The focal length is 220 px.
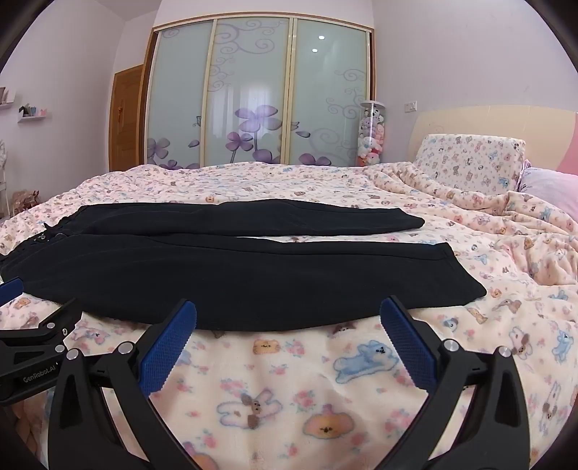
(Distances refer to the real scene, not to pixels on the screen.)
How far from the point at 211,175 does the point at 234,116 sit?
1.257m

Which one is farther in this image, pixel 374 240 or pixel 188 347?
pixel 374 240

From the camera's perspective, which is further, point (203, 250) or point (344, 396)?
point (203, 250)

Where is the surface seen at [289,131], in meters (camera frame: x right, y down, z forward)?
(0.011, -1.036, 2.045)

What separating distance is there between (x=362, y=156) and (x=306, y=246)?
6.187 feet

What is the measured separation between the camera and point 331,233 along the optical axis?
0.406 metres

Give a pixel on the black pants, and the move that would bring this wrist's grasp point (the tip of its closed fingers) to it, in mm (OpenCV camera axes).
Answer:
(235,275), offset (-63, 8, 121)

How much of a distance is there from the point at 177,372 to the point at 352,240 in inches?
11.69

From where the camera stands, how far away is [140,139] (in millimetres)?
1899

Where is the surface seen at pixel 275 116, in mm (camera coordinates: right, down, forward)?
(-128, -1179, 1974)

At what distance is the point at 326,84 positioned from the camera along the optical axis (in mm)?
1869

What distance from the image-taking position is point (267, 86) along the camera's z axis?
1848 millimetres

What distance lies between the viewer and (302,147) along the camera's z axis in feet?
6.930

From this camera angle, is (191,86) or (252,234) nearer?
(252,234)

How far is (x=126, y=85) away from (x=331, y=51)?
9.079 feet

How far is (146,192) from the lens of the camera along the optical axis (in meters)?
0.699

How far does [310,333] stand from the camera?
0.182m

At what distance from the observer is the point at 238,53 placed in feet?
5.491
